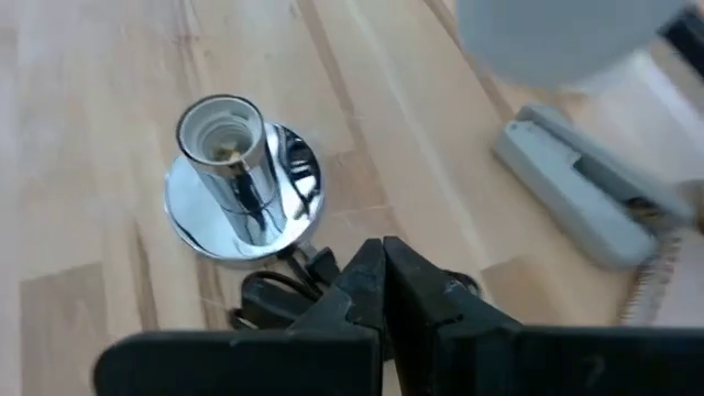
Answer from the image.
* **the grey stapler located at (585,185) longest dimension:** 0.119 metres
